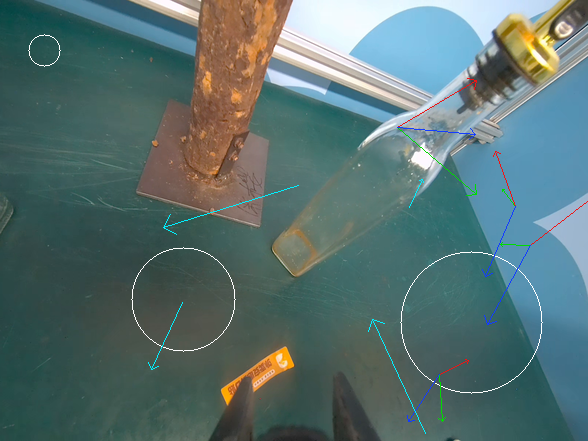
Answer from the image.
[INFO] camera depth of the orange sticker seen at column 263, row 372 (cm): 24.7
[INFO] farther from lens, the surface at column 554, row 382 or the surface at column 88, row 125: surface at column 554, row 382
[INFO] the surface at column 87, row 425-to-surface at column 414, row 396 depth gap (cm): 13.5
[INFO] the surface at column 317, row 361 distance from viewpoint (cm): 27.6
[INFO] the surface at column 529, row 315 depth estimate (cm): 51.3
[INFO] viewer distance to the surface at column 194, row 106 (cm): 23.8
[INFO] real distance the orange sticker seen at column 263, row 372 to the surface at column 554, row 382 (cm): 60.0
